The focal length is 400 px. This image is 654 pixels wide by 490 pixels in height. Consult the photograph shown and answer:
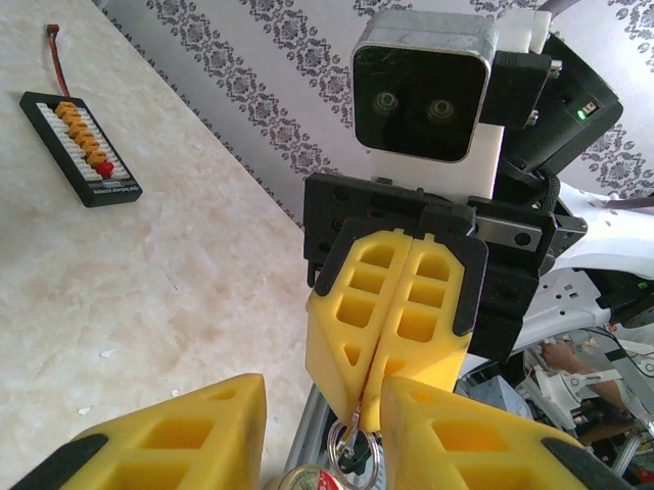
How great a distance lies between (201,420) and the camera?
7.1 cm

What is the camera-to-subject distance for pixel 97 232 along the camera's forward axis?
1.370ft

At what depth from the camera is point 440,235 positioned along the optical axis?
0.473 feet

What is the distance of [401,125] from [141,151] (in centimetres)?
48.7

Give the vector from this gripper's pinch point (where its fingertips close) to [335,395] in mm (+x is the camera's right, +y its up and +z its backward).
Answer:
(4, -10, -27)

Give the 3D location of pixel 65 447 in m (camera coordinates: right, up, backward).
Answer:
(-0.039, -0.031, -0.061)

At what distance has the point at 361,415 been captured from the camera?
0.364ft

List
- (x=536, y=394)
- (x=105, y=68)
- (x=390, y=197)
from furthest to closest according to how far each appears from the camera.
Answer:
(x=536, y=394)
(x=105, y=68)
(x=390, y=197)

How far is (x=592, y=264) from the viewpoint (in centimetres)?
32.6

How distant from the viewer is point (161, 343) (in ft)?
1.315

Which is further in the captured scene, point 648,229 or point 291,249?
point 291,249

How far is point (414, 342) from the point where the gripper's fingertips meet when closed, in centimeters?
3.7

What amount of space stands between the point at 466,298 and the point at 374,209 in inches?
2.18

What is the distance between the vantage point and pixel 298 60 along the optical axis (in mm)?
697

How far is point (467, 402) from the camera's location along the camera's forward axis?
0.248 feet

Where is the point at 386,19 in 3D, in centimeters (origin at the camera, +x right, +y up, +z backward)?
(2.1, 7.4, -12.9)

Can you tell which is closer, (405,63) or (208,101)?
(405,63)

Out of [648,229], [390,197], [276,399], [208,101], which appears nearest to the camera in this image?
[390,197]

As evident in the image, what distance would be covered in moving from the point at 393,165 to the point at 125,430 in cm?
14.3

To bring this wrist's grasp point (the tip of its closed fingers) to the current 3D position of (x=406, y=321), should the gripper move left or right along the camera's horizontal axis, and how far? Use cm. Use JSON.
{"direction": "right", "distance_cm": 2.6}

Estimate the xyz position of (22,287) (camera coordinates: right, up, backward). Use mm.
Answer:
(-249, -33, -333)

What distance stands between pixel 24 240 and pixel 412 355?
380mm

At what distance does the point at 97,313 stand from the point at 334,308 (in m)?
0.323

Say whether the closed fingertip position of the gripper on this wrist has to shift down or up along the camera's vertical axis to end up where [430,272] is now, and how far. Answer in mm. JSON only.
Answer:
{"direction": "up", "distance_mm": 26}

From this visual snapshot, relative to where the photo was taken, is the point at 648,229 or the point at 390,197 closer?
the point at 390,197

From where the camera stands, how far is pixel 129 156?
518mm

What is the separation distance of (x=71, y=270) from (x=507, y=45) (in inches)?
15.46
